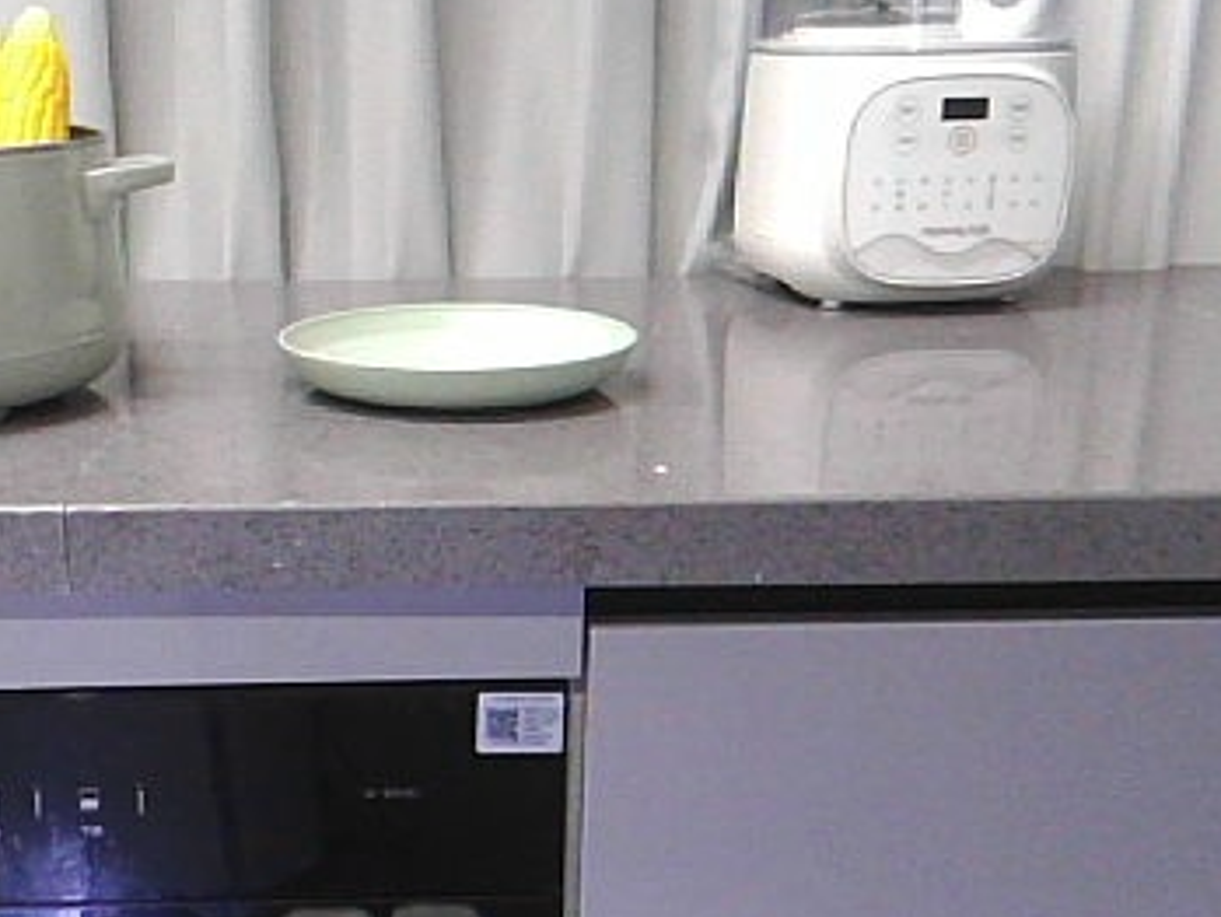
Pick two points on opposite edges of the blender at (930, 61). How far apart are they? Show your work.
True size ≈ 20.7 cm
Endpoints: (750, 61), (1072, 61)
Size in the image = 1072 − 750 = 322 px
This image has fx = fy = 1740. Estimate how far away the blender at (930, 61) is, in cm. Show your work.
Distance from the camera = focal length × true size / size in the image = 1740 × 20.7 / 322 = 111.9 cm
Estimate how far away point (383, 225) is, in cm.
135.5
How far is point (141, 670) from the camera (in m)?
0.797
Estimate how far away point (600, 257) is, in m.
1.361
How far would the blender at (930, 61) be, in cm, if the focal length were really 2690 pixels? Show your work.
Distance from the camera = focal length × true size / size in the image = 2690 × 20.7 / 322 = 172.9 cm
